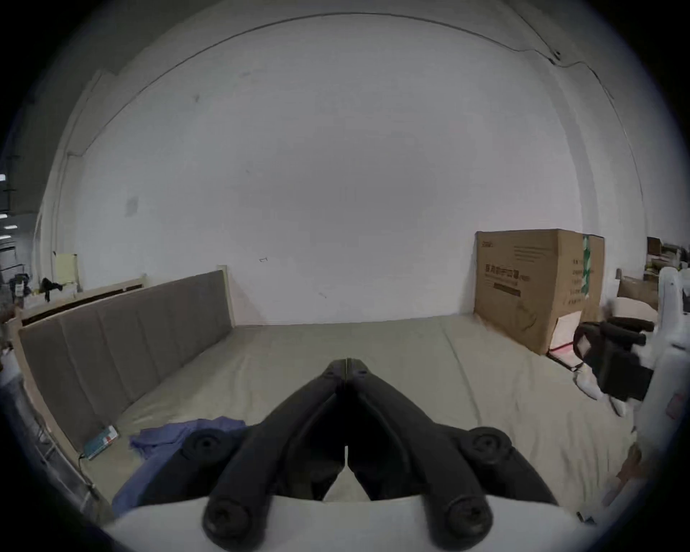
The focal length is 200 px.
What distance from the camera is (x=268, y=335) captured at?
998mm

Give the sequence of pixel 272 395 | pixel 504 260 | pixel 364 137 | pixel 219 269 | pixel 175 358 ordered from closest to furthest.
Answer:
pixel 272 395
pixel 175 358
pixel 504 260
pixel 364 137
pixel 219 269

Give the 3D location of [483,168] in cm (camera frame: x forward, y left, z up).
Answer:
(95.9, -85.4, 66.9)

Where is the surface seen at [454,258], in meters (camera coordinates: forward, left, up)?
(1.061, -0.623, 0.103)

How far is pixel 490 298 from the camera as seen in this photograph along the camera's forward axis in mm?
937

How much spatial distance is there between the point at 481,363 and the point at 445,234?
71.7 centimetres

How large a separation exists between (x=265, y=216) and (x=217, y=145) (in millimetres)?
664

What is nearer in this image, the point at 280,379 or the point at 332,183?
the point at 280,379

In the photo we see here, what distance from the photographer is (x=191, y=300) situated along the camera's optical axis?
0.77 m

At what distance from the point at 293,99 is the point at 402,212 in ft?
3.26

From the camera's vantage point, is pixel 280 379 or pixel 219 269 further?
pixel 219 269

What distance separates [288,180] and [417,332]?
1047mm

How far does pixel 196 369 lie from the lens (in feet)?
2.03

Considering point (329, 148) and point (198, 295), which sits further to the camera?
point (329, 148)

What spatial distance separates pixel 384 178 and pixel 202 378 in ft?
4.08

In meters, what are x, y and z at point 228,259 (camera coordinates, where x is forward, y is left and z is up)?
(1.103, 0.704, 0.106)

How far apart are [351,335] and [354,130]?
3.629 ft

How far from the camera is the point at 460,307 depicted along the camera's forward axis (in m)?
1.10

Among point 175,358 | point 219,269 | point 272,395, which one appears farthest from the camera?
point 219,269

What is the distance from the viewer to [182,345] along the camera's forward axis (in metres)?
0.66

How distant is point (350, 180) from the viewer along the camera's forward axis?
1.01 m

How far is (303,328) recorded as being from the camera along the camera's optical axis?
1.07m

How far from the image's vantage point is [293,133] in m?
0.98
